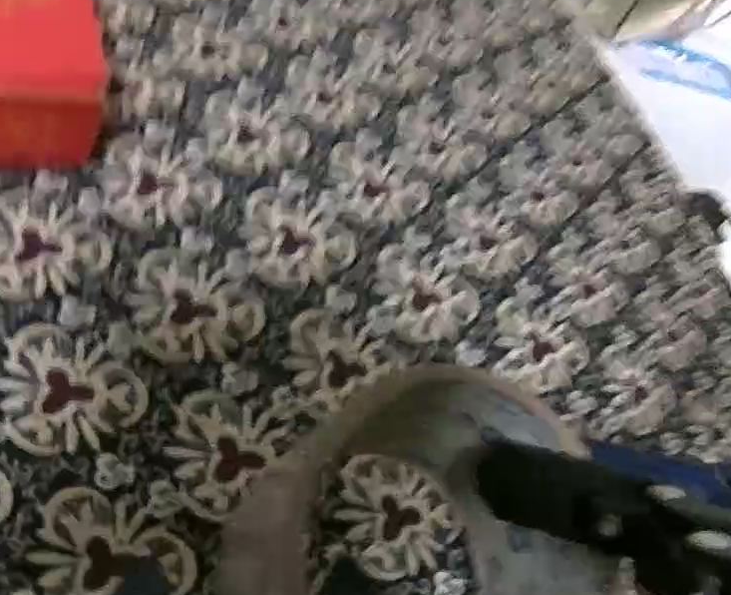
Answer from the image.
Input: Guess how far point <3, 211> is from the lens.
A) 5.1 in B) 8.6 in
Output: B
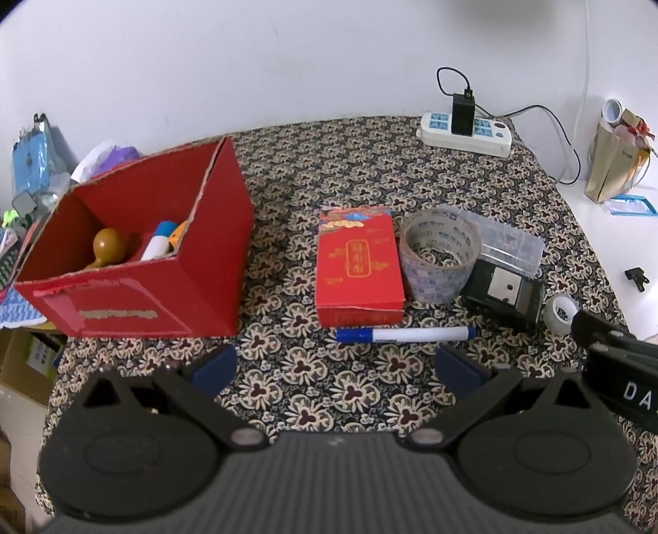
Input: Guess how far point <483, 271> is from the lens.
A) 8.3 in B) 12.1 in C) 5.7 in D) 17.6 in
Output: B
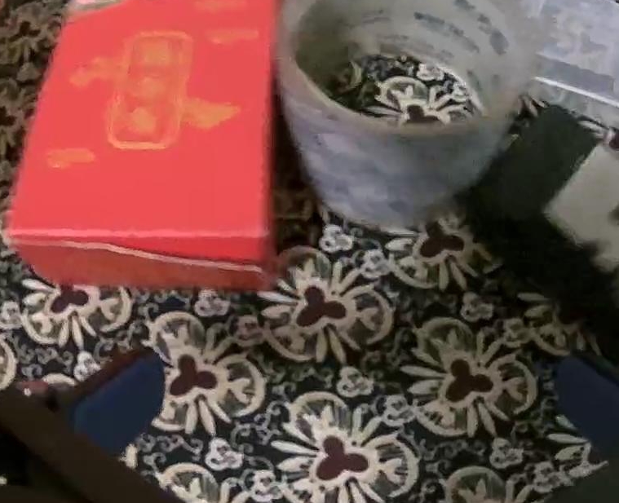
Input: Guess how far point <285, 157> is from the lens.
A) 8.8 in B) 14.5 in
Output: A
